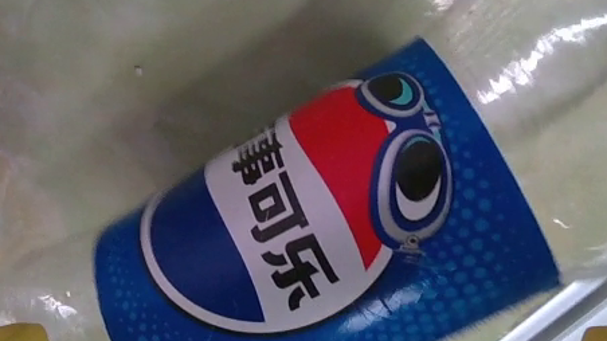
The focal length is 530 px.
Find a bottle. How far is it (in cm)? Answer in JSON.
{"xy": [447, 161], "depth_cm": 8.3}
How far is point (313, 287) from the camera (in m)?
0.09
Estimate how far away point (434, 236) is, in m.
0.08
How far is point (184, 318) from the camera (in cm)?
9.1
